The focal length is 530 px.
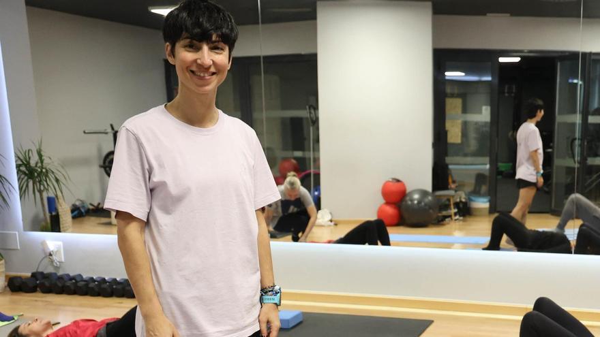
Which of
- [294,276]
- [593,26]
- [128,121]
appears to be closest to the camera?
[128,121]

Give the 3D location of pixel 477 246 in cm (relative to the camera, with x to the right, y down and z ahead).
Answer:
(108, 48, 324)

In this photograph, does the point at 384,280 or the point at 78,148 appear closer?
the point at 384,280

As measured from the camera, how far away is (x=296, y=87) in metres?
3.43

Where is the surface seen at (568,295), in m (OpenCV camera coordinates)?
(1.55, 0.73, 3.07)

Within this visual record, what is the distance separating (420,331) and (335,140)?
1.26m

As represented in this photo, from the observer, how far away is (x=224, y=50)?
107 cm

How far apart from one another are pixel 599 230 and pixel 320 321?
1.68m

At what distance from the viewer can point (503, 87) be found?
3.13 metres

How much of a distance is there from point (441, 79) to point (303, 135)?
3.06 ft

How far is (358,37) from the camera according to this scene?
3262 mm

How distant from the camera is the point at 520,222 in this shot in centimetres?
315

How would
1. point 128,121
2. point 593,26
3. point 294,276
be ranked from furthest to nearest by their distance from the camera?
1. point 294,276
2. point 593,26
3. point 128,121

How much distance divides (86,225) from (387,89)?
95.7 inches

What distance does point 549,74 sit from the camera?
9.91 feet

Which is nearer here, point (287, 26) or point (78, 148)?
point (287, 26)

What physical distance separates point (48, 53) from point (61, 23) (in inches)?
10.1

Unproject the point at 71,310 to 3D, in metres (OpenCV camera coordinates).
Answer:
(-1.50, 0.93, 3.51)

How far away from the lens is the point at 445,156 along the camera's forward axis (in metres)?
3.27

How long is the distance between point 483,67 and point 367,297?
5.18ft

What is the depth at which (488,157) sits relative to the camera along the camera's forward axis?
3.21 metres

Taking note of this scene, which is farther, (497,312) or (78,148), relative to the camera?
(78,148)

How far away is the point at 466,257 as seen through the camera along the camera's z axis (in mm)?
3234
